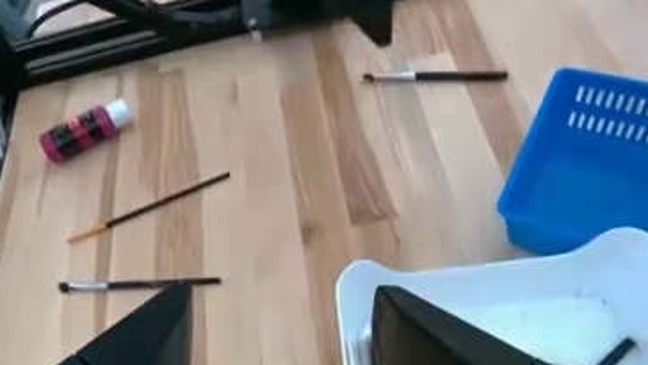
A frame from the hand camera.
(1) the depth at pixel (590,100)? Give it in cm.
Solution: Approximately 50.6 centimeters.
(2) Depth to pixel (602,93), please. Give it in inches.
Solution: It's about 19.6 inches away.
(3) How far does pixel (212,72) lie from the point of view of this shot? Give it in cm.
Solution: 64.9 centimeters from the camera.
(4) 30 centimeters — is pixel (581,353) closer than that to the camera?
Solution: No
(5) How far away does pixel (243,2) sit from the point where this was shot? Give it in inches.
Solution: 26.5 inches.
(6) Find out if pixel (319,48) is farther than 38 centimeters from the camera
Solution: Yes
